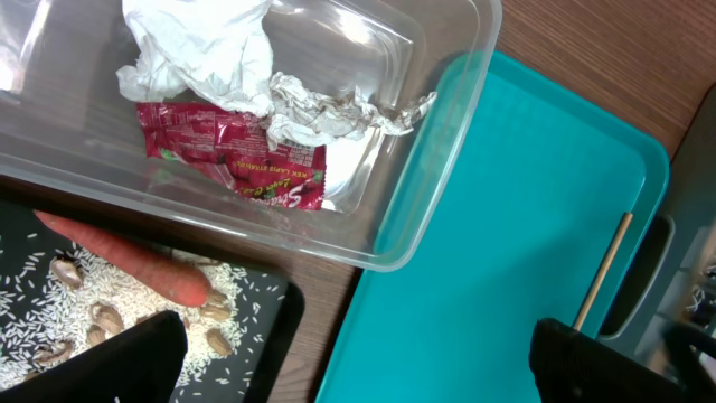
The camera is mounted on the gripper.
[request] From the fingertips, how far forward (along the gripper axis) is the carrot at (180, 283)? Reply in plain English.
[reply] The along-axis distance from the fingertips to the carrot at (180, 283) works out to 14.4 centimeters.
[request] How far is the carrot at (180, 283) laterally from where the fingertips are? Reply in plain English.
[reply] The lateral offset of the carrot at (180, 283) from the gripper fingertips is 13.2 centimeters left.
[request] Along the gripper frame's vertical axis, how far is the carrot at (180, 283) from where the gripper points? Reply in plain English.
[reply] In the end effector's frame, the vertical correction needed to align with the carrot at (180, 283) is 10.1 centimeters down.
